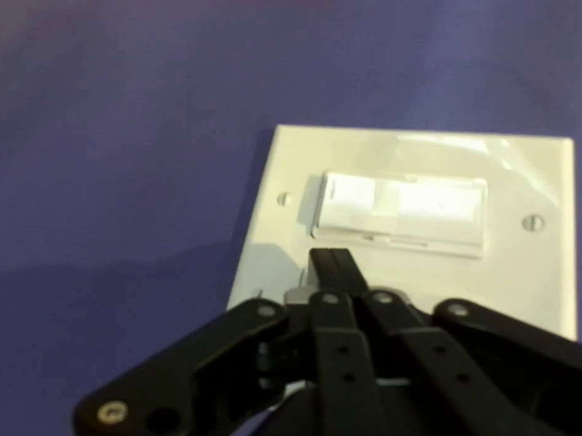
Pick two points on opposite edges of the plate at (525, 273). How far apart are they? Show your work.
Real size ~ 12.6 cm
Opposite edges: (253, 211), (575, 239)
Size in pixels = sqrt((575 - 253)**2 + (239 - 211)**2) = 323 px
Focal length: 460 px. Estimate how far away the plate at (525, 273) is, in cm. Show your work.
Depth = focal length * real size / size in pixels = 460 * 12.6 / 323 = 17.9 cm
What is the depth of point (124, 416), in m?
0.084
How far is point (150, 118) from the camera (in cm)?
25.2
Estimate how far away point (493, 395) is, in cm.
8.2
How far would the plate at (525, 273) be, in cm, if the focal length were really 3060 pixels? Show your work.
Depth = focal length * real size / size in pixels = 3060 * 12.6 / 323 = 119.4 cm
